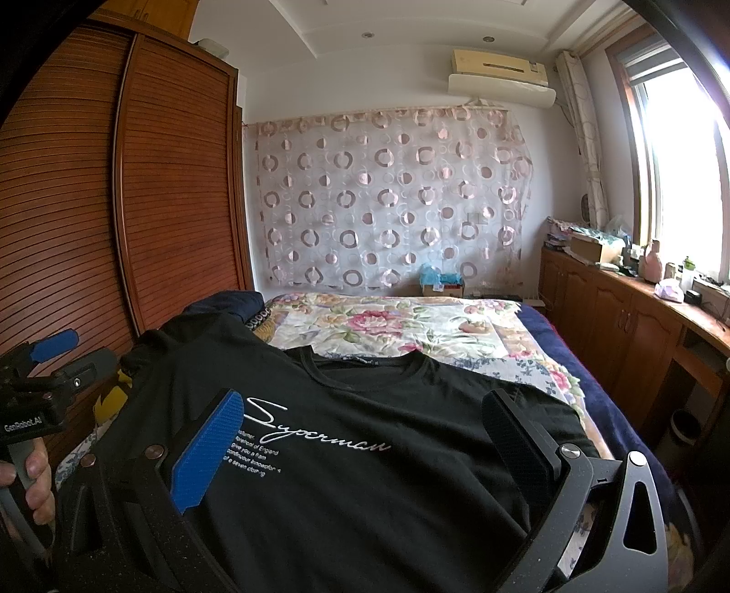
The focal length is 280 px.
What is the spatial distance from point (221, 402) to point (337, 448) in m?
0.214

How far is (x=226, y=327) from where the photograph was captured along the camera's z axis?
43.1 cm

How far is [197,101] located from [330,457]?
1.322 metres

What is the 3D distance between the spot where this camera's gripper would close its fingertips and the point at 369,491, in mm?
158

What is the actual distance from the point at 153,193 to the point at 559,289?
2.239 meters

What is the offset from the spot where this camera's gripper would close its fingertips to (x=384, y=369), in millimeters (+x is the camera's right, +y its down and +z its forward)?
(28, 50, 298)

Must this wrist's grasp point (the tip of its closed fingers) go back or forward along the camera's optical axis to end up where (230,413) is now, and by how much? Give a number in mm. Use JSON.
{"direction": "back", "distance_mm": 30}

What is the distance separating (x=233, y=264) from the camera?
126.9cm

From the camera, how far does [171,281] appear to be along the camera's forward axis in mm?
864

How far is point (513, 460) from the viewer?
7.9 centimetres

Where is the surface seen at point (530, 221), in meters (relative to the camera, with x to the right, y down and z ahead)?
(1.226, -0.672, 1.804)

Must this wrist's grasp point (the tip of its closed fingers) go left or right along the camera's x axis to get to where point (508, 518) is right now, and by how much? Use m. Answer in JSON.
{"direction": "right", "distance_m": 0.116}

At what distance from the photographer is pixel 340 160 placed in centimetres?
187.7

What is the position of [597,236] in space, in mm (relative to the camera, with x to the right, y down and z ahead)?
(1374, -441, 1235)

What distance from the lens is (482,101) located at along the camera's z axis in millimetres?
1548

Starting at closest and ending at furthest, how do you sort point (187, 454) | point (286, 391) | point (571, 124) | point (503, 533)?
point (187, 454), point (503, 533), point (286, 391), point (571, 124)

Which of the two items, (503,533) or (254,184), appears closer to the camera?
(503,533)

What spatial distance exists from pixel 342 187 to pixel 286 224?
528 mm

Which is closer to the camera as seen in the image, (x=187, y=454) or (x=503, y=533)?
(x=187, y=454)

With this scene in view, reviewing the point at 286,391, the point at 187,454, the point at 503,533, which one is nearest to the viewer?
the point at 187,454

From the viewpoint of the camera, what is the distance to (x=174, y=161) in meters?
0.779

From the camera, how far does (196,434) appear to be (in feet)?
0.246

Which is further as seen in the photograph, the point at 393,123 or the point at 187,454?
the point at 393,123

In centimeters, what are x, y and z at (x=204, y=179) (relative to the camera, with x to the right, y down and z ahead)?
(-67.2, -55.1, 97.4)

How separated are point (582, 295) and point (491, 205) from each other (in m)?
0.898

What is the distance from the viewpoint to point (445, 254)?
200.0 cm

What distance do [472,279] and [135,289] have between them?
2.018 meters
